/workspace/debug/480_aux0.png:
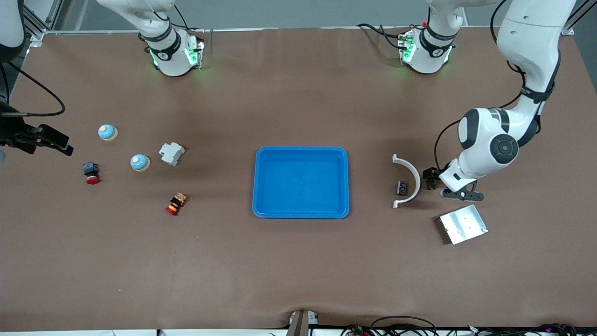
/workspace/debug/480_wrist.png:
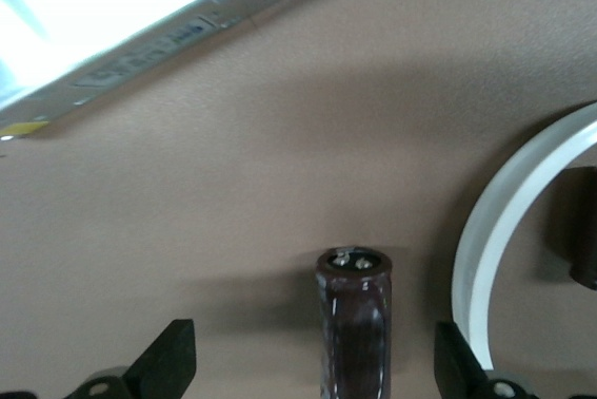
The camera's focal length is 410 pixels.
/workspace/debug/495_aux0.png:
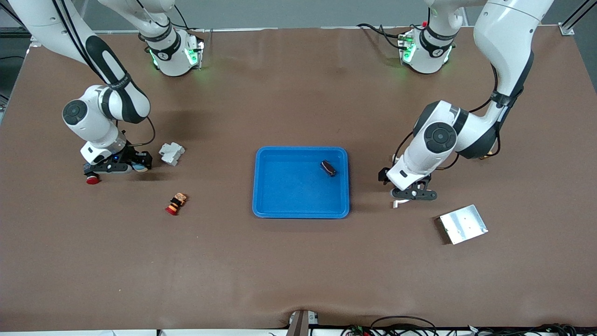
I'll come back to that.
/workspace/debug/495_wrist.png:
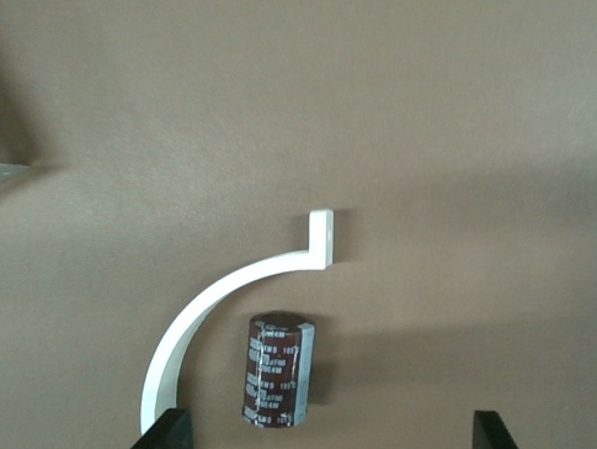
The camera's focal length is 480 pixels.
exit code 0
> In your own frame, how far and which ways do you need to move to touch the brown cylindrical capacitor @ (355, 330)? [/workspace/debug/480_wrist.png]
Right: 0.016 m, up: 0.011 m and back: 0.012 m.
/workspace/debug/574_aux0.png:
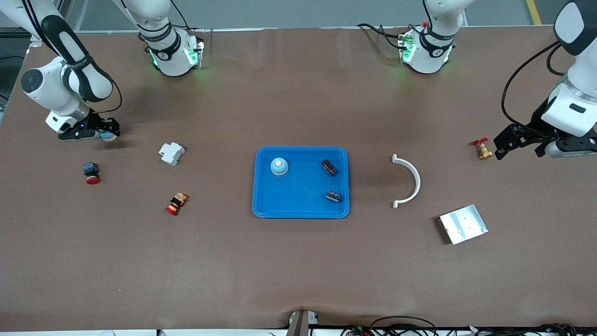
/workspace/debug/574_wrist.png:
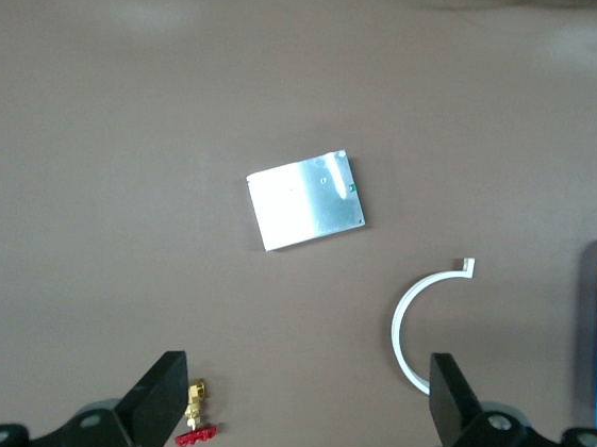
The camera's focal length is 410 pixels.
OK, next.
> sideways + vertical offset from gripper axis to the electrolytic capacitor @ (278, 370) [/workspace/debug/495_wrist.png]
Left: 0.026 m and up: 0.009 m.
